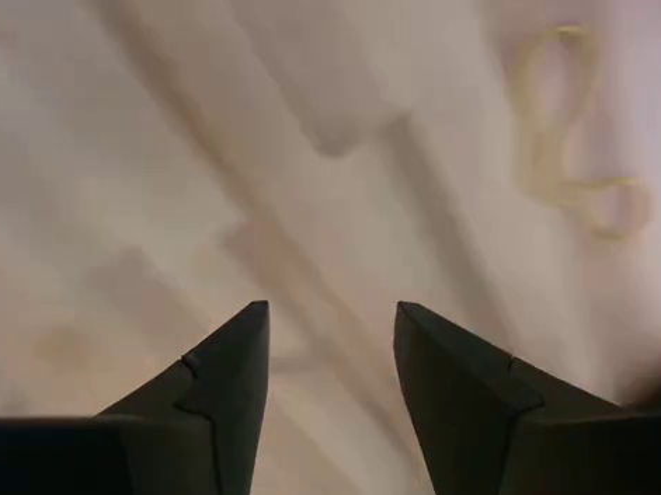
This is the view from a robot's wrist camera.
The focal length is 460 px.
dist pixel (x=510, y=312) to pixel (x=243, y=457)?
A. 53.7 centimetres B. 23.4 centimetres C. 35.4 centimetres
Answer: B
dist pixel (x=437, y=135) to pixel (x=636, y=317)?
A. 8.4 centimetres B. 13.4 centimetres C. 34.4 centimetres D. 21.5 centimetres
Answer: D
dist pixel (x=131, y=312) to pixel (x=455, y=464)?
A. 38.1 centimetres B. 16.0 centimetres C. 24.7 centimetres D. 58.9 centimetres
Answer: B
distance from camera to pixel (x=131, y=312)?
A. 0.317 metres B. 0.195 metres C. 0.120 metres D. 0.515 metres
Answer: B
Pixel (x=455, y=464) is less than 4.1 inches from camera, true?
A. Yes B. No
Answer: A
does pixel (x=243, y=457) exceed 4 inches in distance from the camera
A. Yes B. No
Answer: B
